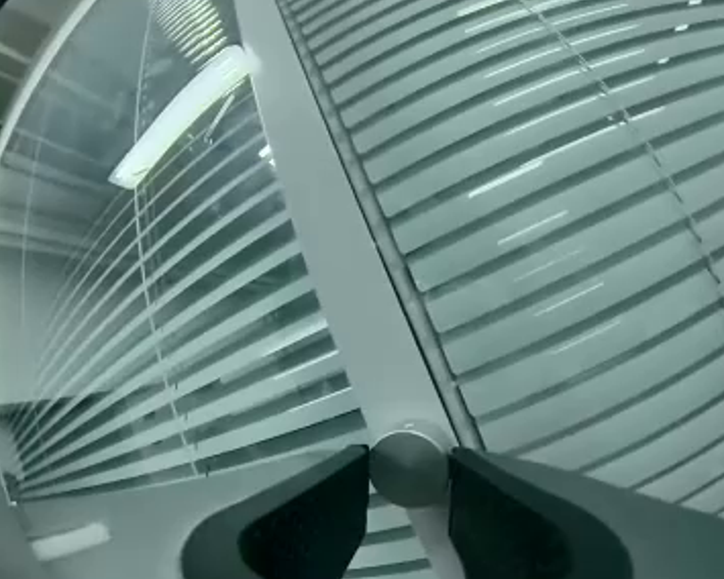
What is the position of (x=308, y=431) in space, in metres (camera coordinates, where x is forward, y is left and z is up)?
(0.179, 0.034, -0.086)

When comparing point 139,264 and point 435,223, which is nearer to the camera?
point 435,223

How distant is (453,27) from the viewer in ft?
0.553

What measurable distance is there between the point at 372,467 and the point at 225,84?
325 mm

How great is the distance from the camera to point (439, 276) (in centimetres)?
15.0

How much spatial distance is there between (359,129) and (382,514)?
0.738 ft

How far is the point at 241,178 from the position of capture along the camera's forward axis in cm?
22.7

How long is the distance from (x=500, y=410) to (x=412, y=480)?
5.7cm

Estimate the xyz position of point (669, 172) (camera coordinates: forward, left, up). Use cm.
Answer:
(10.9, -15.8, 6.6)

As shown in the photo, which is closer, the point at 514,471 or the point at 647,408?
the point at 514,471

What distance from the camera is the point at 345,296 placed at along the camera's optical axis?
5.91 inches

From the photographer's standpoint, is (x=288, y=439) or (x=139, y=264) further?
(x=139, y=264)

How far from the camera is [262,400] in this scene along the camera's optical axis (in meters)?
0.195

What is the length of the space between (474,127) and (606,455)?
0.186 metres

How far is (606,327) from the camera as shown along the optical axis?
0.378 feet

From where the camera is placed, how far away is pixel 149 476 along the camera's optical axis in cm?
23.5

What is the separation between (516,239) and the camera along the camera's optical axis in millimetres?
138

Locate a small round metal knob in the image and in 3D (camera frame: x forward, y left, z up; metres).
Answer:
[410, 467], at (0.100, -0.016, -0.065)
